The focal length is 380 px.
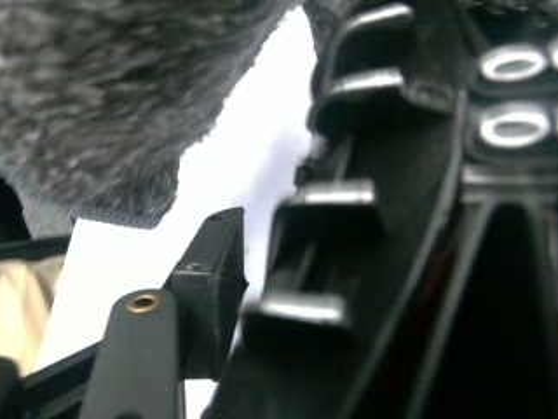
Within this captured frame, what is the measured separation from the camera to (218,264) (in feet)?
0.299

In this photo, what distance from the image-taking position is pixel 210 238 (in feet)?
0.337

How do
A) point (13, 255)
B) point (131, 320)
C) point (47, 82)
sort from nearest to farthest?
1. point (47, 82)
2. point (131, 320)
3. point (13, 255)

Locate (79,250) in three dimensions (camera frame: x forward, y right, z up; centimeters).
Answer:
(19.1, -10.0, -2.1)

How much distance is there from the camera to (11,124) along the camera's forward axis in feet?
0.175

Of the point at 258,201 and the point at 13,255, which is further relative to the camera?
the point at 13,255

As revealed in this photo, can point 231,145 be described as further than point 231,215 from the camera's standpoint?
Yes

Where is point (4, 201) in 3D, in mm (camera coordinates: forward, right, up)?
(427, -309, 9)

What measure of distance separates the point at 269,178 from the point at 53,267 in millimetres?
207

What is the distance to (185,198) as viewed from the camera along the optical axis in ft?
0.702

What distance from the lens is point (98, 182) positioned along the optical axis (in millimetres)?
67

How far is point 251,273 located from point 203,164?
0.082 m

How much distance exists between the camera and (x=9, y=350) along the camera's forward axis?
249 mm

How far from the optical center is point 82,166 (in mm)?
62

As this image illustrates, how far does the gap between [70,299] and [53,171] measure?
13.7cm

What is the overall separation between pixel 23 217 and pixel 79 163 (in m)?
0.487

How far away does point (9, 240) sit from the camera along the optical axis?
1.503 ft

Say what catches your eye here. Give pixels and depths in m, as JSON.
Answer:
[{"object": "cloth", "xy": [98, 105], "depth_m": 0.054}]
